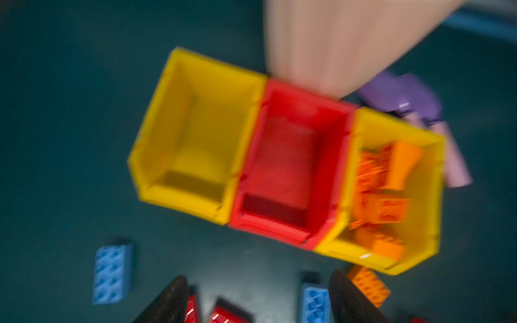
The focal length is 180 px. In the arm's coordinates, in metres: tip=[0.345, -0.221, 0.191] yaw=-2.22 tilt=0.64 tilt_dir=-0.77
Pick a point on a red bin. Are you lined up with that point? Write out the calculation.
Red bin: at (330, 156)
Spot straight below the gripper: (242, 231)
Gap right in the image ≈ 0.117 m
Gap up in the image ≈ 0.097 m
Image right, in the arm's axes = (cos(yaw), sin(yaw)) = (cos(-2.22), sin(-2.22)) = (-0.605, -0.797)
Image up, in the arm's axes = (-sin(yaw), cos(yaw)) = (0.797, -0.605)
Move = gap right * image right + gap up * image up = 0.117 * (-0.605, -0.797) + 0.097 * (0.797, -0.605) = (0.007, -0.152) m
Target = tip + move = (0.345, -0.221) + (0.007, -0.152) = (0.352, -0.373) m
Length of the move = sqrt(0.007^2 + (-0.152)^2) = 0.152 m
Lined up (within 0.02 m)? 0.152 >= 0.02, so no
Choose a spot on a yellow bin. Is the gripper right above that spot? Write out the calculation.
Yellow bin: at (431, 196)
Spot straight below the gripper: (242, 231)
Gap right in the image ≈ 0.236 m
Gap up in the image ≈ 0.046 m
Image right, in the arm's axes = (cos(yaw), sin(yaw)) = (cos(-2.22), sin(-2.22)) = (-0.605, -0.797)
Image up, in the arm's axes = (-sin(yaw), cos(yaw)) = (0.797, -0.605)
Move = gap right * image right + gap up * image up = 0.236 * (-0.605, -0.797) + 0.046 * (0.797, -0.605) = (-0.106, -0.216) m
Target = tip + move = (0.345, -0.221) + (-0.106, -0.216) = (0.239, -0.437) m
Length of the move = sqrt((-0.106)^2 + (-0.216)^2) = 0.241 m
Lined up (within 0.02 m)? 0.241 >= 0.02, so no
